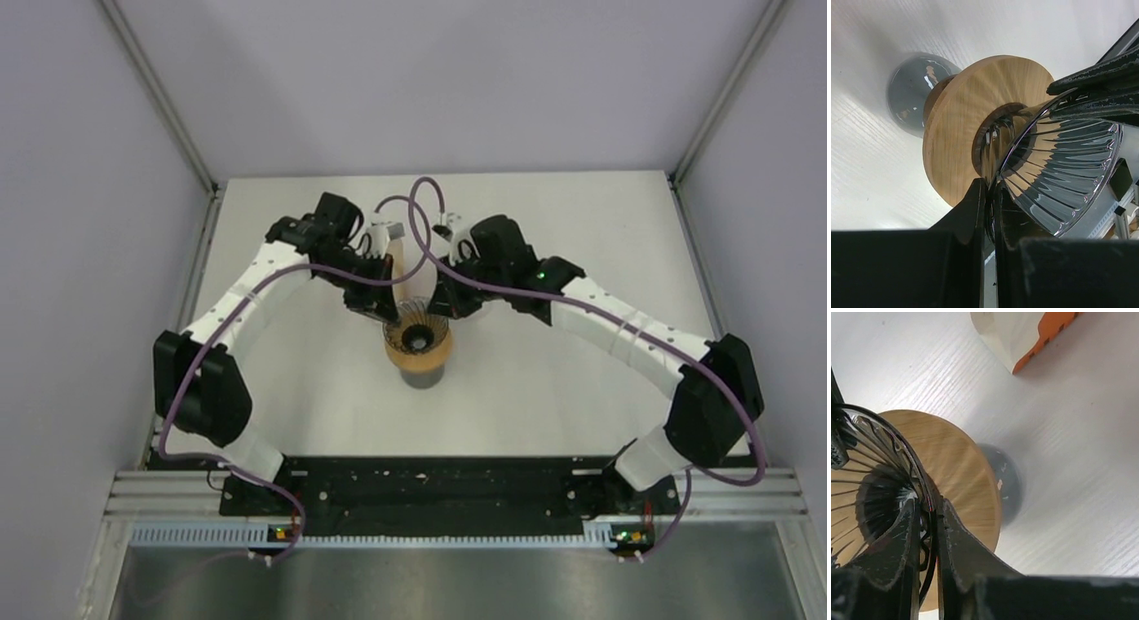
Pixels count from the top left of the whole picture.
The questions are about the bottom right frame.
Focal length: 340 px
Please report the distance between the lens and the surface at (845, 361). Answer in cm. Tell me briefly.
36.9 cm, roughly.

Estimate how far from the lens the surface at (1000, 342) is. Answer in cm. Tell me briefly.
About 30.9 cm.

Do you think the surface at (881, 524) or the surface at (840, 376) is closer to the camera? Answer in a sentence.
The surface at (881, 524) is closer.

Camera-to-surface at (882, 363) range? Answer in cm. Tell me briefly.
Depth: 35.5 cm.

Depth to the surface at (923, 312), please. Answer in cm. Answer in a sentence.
Its depth is about 33.9 cm.

